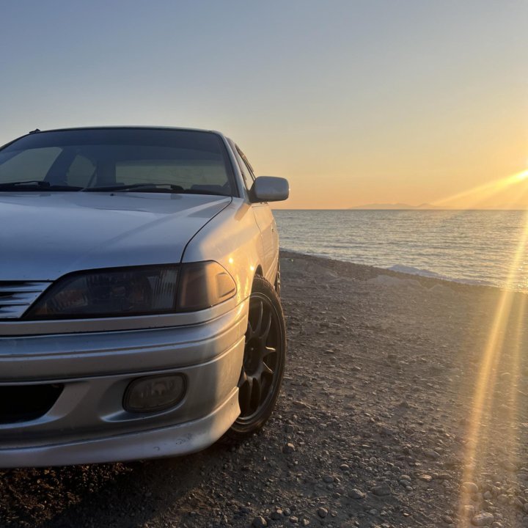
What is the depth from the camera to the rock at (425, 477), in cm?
197.7
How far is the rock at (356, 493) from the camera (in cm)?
184.8
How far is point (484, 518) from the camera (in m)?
1.703
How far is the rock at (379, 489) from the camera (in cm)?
188.5
